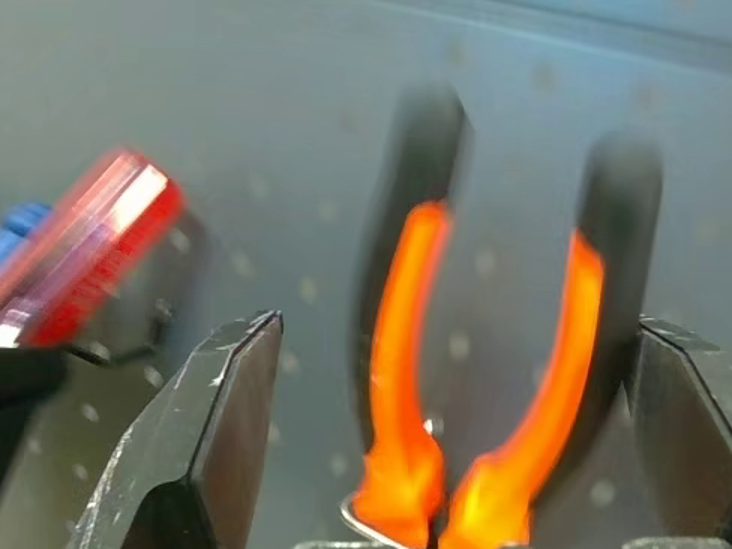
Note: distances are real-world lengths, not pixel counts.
[INFO] the point at [188, 36] / the point at [314, 512] distance: 15.4 centimetres.
[INFO] the point at [639, 11] / the point at [516, 479] distance: 11.4 centimetres.
[INFO] the point at [662, 243] / the point at [290, 333] distance: 10.7 centimetres.
[INFO] more distant of the point at [662, 243] / the point at [188, 36]: The point at [188, 36].
[INFO] the point at [314, 512] depth estimate: 18.4 centimetres.
[INFO] the point at [695, 513] depth from viewpoint: 8.4 centimetres.
